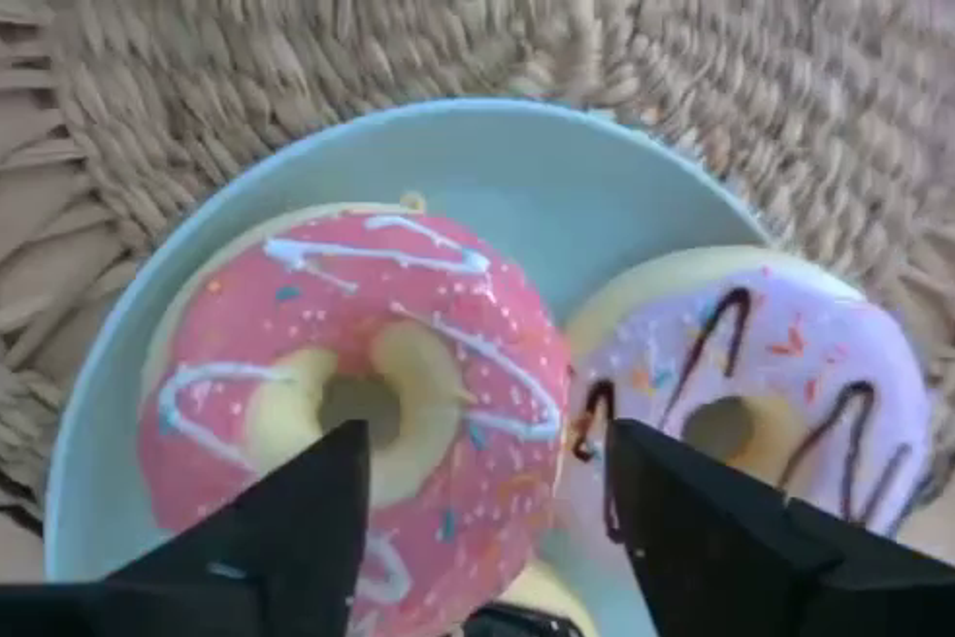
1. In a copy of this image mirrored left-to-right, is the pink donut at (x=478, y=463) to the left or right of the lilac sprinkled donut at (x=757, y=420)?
right
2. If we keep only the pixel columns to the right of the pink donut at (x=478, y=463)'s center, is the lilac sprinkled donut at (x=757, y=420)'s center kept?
yes
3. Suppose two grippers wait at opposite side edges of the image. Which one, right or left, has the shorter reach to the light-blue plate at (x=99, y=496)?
left
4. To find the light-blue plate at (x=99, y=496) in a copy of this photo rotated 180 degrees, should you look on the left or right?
right
